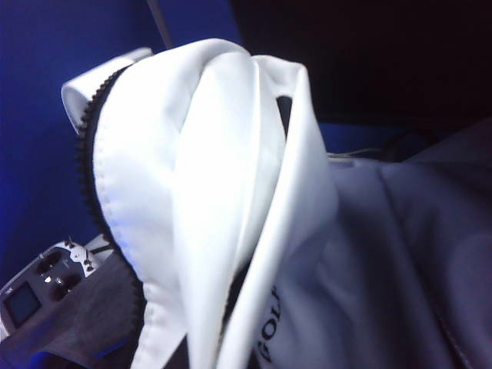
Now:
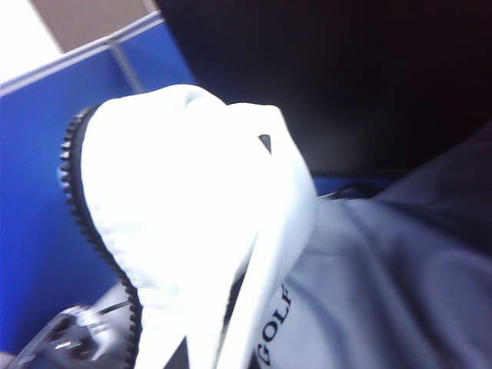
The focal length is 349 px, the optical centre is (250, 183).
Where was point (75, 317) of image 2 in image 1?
[69, 252]
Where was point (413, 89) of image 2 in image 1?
out of view
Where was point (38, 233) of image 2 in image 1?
[34, 158]
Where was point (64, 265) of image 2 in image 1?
[60, 197]
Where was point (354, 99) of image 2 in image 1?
[426, 18]
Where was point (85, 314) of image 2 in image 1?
[79, 250]
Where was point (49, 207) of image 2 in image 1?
[47, 132]
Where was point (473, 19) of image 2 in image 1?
out of view
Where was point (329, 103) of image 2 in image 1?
[392, 23]
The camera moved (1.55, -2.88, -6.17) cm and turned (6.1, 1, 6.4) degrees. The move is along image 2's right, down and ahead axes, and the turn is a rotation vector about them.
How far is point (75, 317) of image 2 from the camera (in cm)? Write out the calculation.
Same point in image 1: (69, 252)
Lens distortion: small
Corrected for the turn = (69, 252) rotated by (-6.1, -1, -6.4) degrees = (67, 314)
Parallax in x = 67 − 75 = -8 px, too small to triangulate
Depth ≈ 64.6 cm
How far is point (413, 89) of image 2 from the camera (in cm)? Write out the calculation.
Same point in image 1: out of view, so can't triangulate
Depth ≈ 31.1 cm
